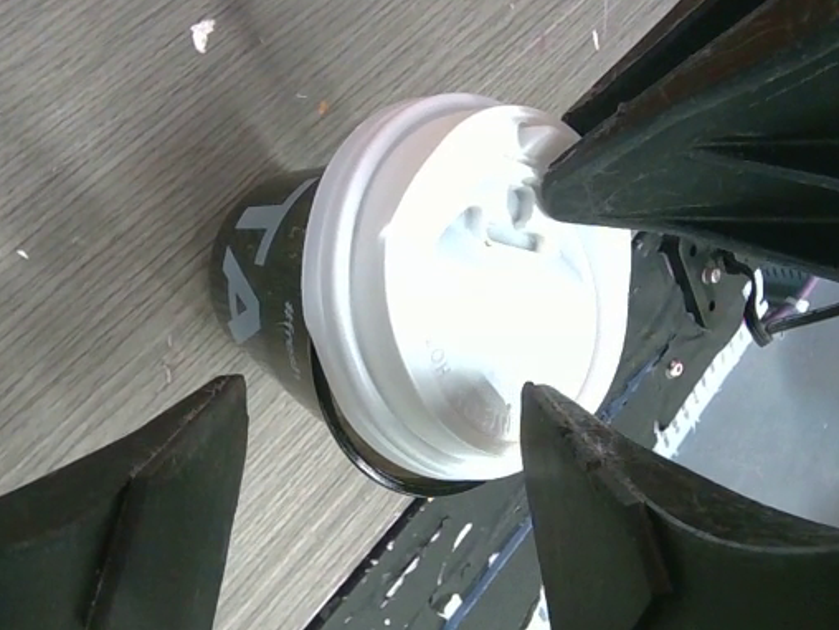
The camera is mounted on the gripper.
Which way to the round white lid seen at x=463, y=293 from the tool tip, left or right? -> right
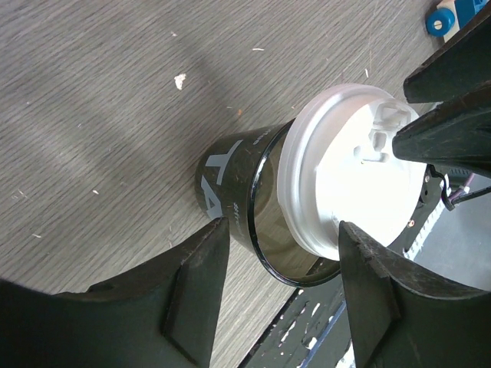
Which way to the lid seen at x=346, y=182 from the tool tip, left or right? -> right
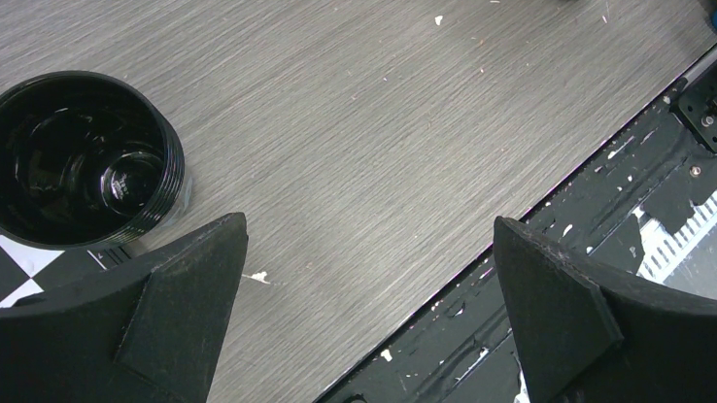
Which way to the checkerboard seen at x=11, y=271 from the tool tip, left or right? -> left
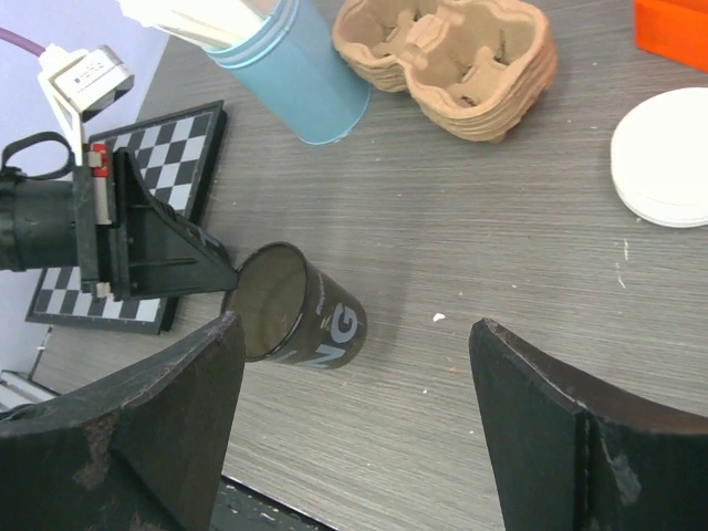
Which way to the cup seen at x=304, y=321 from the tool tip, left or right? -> left
